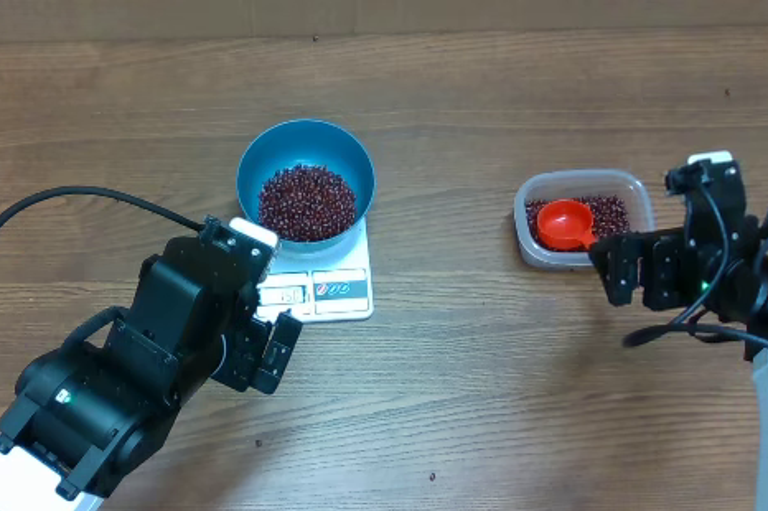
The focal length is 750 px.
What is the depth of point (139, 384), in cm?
48.2
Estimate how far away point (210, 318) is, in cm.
48.3
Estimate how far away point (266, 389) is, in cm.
62.4
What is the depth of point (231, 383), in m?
0.607
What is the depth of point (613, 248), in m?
0.668
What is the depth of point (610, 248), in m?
0.674
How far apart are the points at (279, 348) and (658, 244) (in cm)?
34.1
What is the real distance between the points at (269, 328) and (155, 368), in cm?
13.4
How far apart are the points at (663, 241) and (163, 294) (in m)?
0.447
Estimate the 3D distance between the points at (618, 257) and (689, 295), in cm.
6.5
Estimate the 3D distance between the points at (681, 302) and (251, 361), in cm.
38.9
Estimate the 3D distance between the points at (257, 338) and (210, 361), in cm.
5.4
